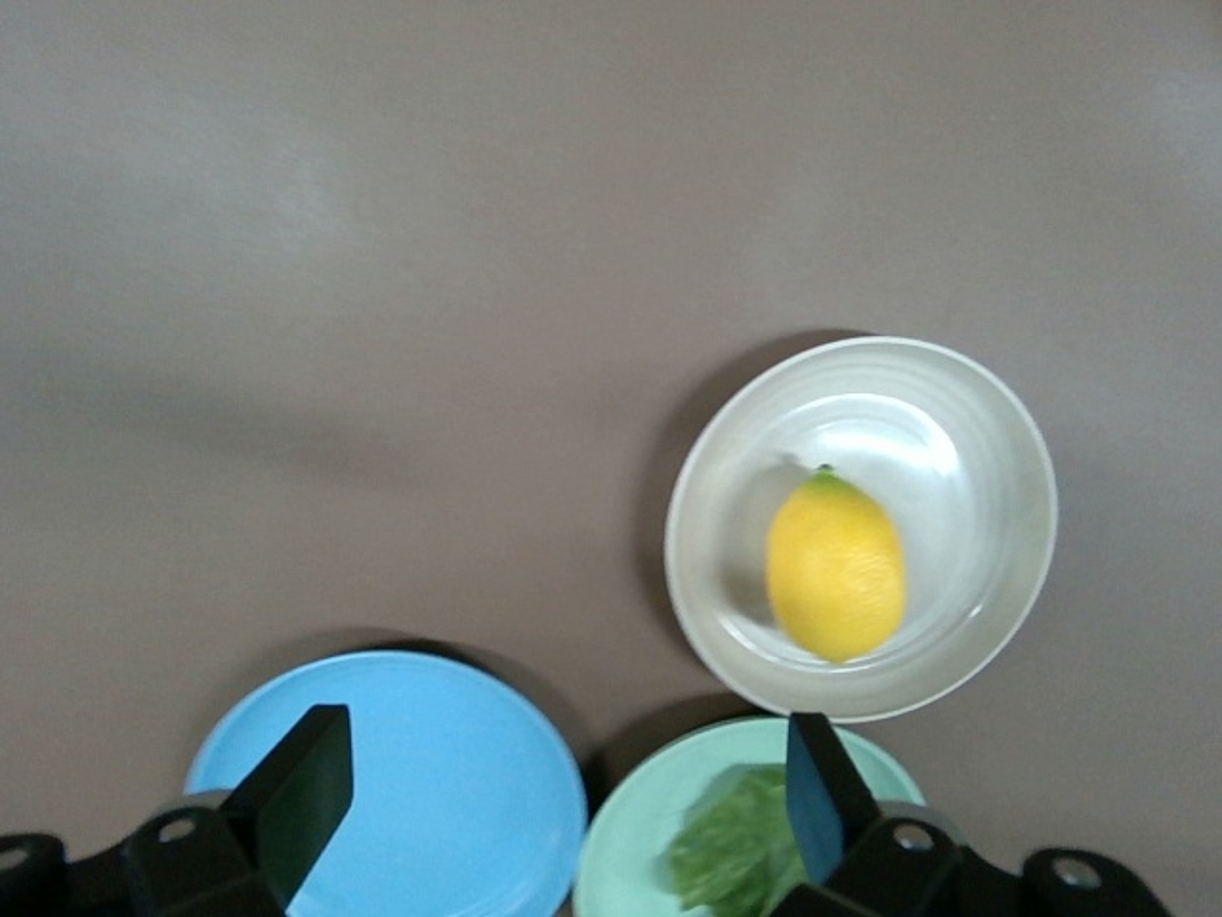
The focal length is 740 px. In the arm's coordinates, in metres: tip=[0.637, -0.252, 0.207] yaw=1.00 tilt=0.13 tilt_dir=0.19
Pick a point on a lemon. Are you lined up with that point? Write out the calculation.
Lemon: pixel (833, 577)
Where the gripper would land: (556, 514)
Gap right in the picture ≈ 0.119 m
Gap up in the picture ≈ -0.020 m
Picture right, in the arm's axes = (cos(yaw), sin(yaw)) = (cos(1.00), sin(1.00)) = (0.540, 0.841)
Picture up, in the arm's axes = (-sin(yaw), cos(yaw)) = (-0.841, 0.540)
Move = gap right * picture right + gap up * picture up = 0.119 * (0.540, 0.841) + (-0.020) * (-0.841, 0.540) = (0.081, 0.089) m
Goal = tip + move = (0.637, -0.252) + (0.081, 0.089) = (0.718, -0.163) m
Distance to move = sqrt(0.081^2 + 0.089^2) = 0.120 m
Lined up (within 0.02 m)? 0.120 >= 0.02, so no
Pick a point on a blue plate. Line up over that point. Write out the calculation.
Blue plate: pixel (464, 822)
Where the gripper would land: (556, 514)
Gap right in the picture ≈ -0.056 m
Gap up in the picture ≈ -0.167 m
Picture right, in the arm's axes = (cos(yaw), sin(yaw)) = (cos(1.00), sin(1.00)) = (0.540, 0.841)
Picture up, in the arm's axes = (-sin(yaw), cos(yaw)) = (-0.841, 0.540)
Move = gap right * picture right + gap up * picture up = -0.056 * (0.540, 0.841) + (-0.167) * (-0.841, 0.540) = (0.110, -0.137) m
Goal = tip + move = (0.637, -0.252) + (0.110, -0.137) = (0.747, -0.389) m
Distance to move = sqrt(0.110^2 + (-0.137)^2) = 0.176 m
Lined up before the move (within 0.02 m)? 0.176 >= 0.02, so no
